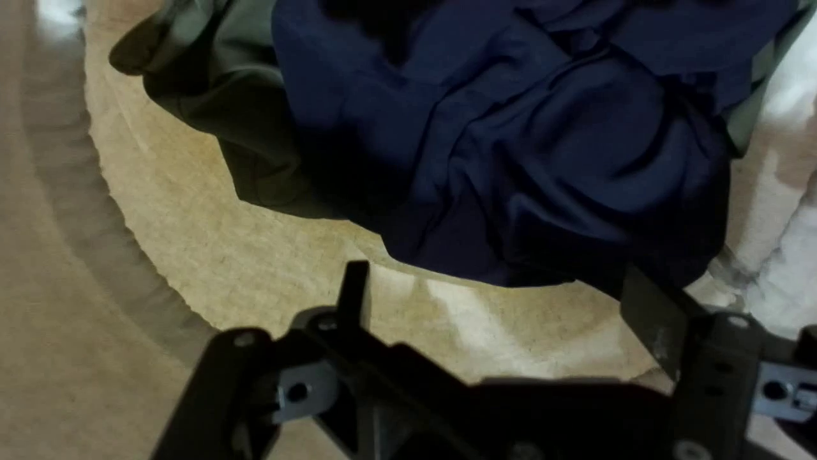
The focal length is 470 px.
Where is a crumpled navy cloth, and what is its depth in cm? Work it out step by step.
Pixel: (574, 146)
Opposite edges: (300, 148), (731, 148)
Size in pixels = 731 - 300 = 431 px
Real size: about 22.8 cm
Distance = focal length * real size / size in pixels = 470 * 22.8 / 431 = 24.9 cm
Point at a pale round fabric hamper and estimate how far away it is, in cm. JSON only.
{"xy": [242, 268], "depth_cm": 29.3}
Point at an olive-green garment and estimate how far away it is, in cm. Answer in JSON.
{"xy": [249, 128], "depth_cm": 26.0}
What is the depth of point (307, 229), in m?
0.32
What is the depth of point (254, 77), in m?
0.25
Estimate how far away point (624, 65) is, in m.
0.23
